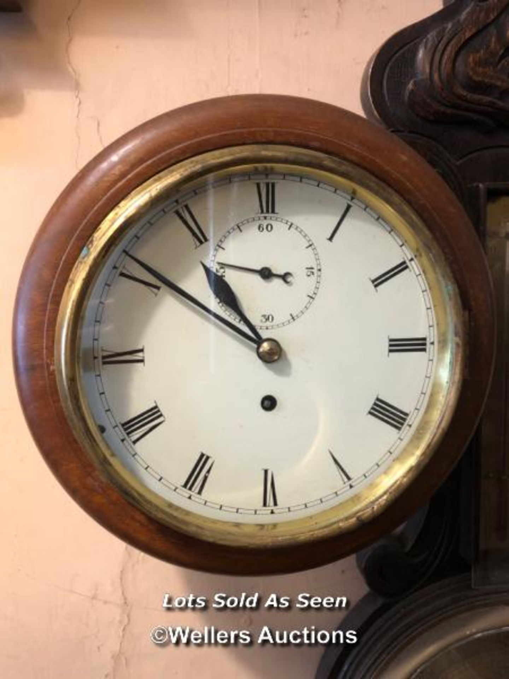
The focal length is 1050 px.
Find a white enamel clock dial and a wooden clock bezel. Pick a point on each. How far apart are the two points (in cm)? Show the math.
White enamel clock dial: at (220, 377), depth ≈ 65.0 cm
Wooden clock bezel: at (142, 166), depth ≈ 63.7 cm
Offset in the image plane ≈ 13.7 cm
Depth offset = 65.0 - 63.7 = 1.3 cm
Distance = √(offset in the image plane² + depth offset²) = √(13.7² + 1.3²) = 13.8 cm
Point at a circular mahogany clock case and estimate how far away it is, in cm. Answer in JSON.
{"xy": [254, 336], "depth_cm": 65.2}
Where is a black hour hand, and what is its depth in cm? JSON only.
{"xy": [228, 297], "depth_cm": 65.0}
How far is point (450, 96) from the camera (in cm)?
72.2
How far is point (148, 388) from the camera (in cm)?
64.4
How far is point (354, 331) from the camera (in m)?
0.657
